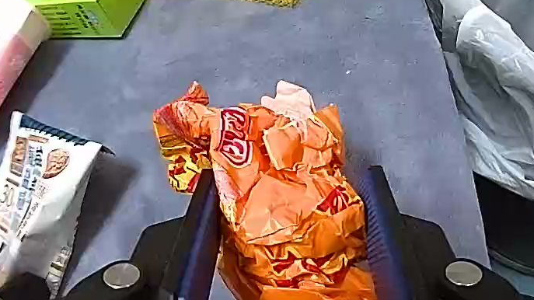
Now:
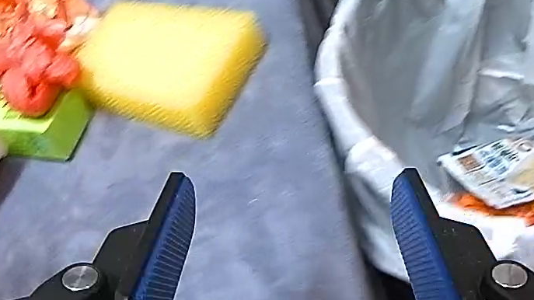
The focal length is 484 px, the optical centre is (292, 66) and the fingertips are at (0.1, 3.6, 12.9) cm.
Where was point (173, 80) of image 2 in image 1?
out of view
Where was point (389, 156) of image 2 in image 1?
[506, 25]
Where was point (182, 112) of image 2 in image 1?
out of view
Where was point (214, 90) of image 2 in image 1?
out of view
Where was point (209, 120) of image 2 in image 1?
out of view
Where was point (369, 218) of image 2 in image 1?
[473, 106]
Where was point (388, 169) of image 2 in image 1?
[506, 39]
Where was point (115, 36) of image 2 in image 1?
out of view
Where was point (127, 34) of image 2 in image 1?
out of view
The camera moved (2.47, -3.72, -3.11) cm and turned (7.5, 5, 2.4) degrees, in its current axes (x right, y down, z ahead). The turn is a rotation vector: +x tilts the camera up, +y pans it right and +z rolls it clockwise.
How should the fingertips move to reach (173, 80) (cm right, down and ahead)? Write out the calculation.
In image 1: out of view, so can't triangulate
Depth by eye ≈ 25.9 cm
Right of the camera = (x - centre x) * depth / focal length = (173 - 292) * 25.9 / 484 = -6.4 cm
Down from the camera = (y - centre y) * depth / focal length = (80 - 66) * 25.9 / 484 = 0.7 cm
From the fingertips = (right, down, depth) - fingertips = (-6.4, 0.7, 25.9) - (0.1, 3.6, 12.9) = (-6.5, -2.9, 13.0) cm
Would the fingertips close on that exact spot? no
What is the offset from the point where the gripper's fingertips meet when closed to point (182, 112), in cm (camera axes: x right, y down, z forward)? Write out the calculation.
In image 1: out of view, so can't triangulate
Depth by eye ≈ 25.3 cm
Right of the camera ≈ -5.9 cm
Down from the camera ≈ 2.5 cm
From the fingertips = (right, down, depth) - fingertips = (-5.9, 2.5, 25.3) - (0.1, 3.6, 12.9) = (-6.0, -1.1, 12.4) cm
Would the fingertips close on that exact spot? no
